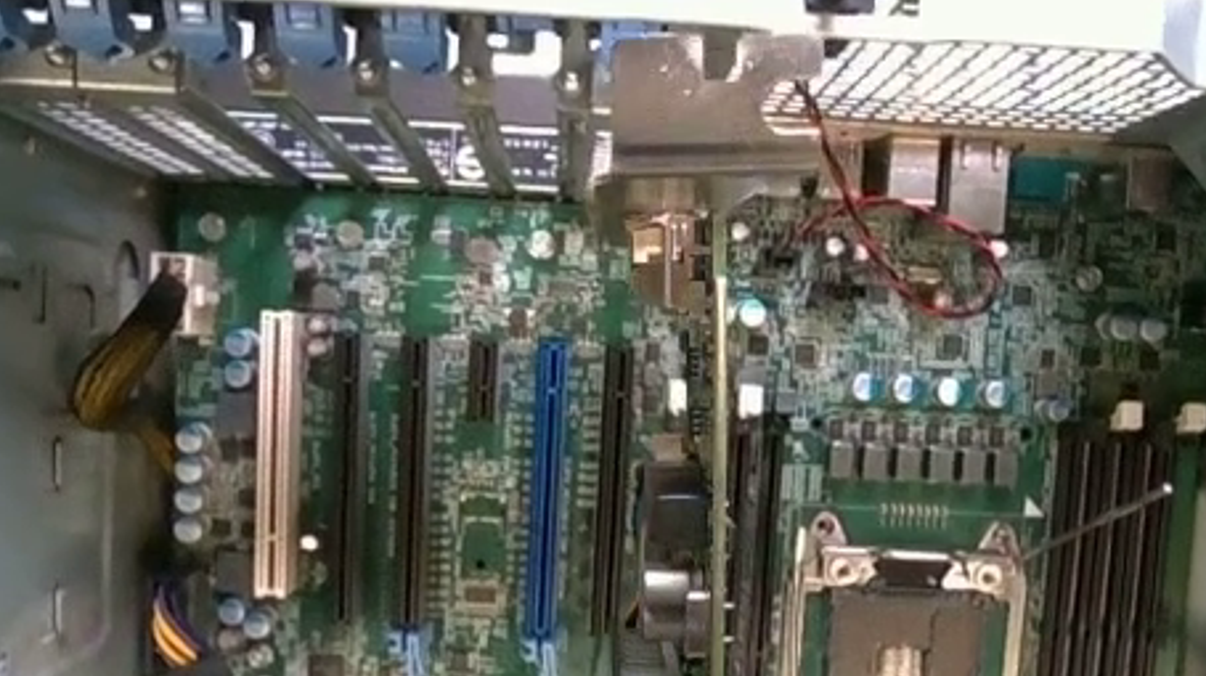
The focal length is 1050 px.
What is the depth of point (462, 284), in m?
0.320
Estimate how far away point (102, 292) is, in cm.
28.7
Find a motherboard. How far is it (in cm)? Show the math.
Location: (443, 489)
Edge pixels: (173, 529), (1187, 490)
Apparent size = sqrt((1187 - 173)^2 + (529 - 490)^2) = 1015 px
Physical size: about 31.7 cm
Distance from the camera = focal length * physical size / apparent size = 1050 * 31.7 / 1015 = 32.8 cm
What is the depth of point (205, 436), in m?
0.320
